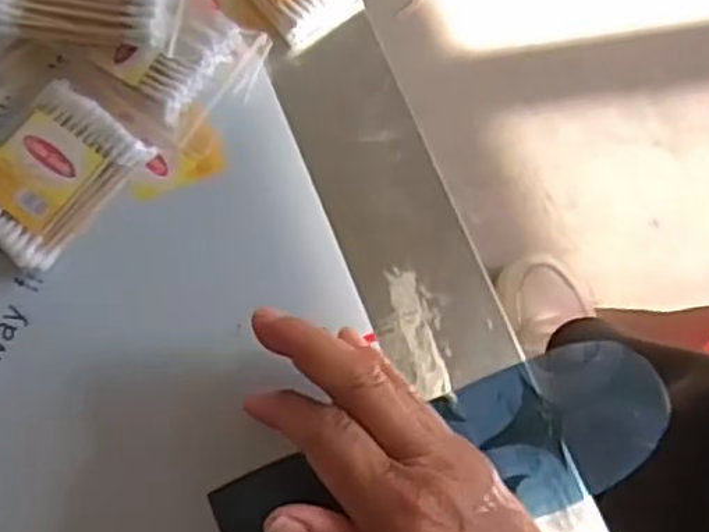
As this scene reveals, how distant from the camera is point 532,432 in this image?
1.235 ft

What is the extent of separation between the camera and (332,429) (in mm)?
309

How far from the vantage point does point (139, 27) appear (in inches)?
14.39

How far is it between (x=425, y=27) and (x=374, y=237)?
1.900 feet

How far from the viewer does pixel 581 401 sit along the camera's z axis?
38.1 cm

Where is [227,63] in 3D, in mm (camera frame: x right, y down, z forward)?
(-58, -93, 392)

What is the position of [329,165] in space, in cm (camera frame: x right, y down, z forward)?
(-1.2, -4.7, 39.7)

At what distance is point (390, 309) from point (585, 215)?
56.3 cm

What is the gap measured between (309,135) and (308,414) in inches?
5.57

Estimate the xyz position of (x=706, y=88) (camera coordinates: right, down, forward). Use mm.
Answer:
(365, -185, 917)

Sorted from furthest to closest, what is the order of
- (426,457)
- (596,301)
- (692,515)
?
(596,301) → (692,515) → (426,457)

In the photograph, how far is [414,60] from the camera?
0.895m

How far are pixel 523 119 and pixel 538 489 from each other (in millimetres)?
601

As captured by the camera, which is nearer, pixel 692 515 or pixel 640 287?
pixel 692 515

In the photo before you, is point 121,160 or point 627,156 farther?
point 627,156

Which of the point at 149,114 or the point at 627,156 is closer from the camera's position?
the point at 149,114

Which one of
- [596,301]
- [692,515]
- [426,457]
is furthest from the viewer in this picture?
[596,301]

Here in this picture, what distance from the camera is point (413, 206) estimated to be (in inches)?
15.56

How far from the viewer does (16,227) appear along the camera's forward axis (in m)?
0.362

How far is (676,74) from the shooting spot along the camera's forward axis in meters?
0.919

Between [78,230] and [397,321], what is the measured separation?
0.145 meters

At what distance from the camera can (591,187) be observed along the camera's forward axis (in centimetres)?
90.4

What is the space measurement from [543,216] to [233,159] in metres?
0.546
